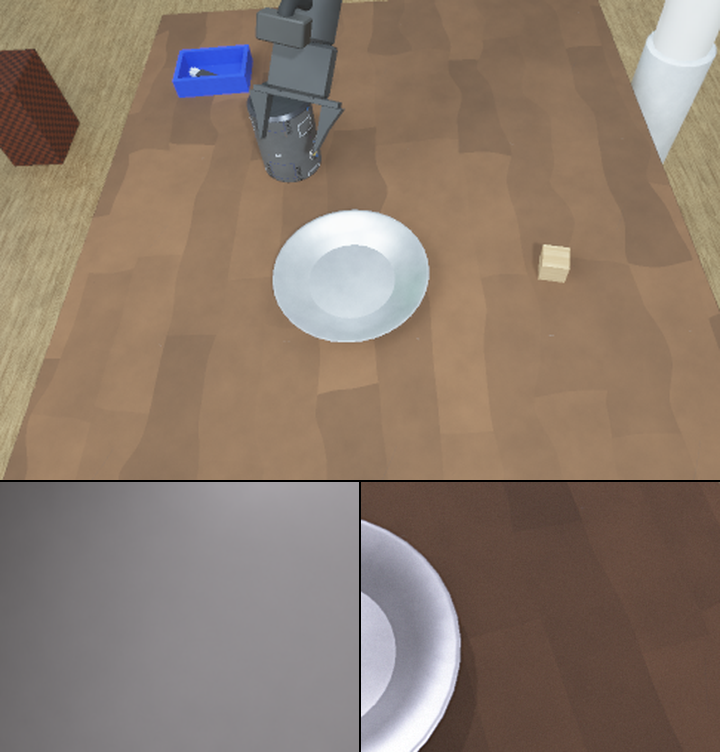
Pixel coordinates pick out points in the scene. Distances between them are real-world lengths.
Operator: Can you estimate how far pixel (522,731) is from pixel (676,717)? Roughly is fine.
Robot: Roughly 10 cm
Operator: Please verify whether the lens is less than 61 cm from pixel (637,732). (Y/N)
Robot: Y
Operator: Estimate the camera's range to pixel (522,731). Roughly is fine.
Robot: Roughly 24 cm
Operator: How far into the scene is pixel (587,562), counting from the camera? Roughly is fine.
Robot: Roughly 30 cm
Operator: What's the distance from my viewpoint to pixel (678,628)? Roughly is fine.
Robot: Roughly 30 cm
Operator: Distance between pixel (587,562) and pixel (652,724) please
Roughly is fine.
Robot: Roughly 12 cm
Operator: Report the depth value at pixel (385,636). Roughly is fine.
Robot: Roughly 24 cm
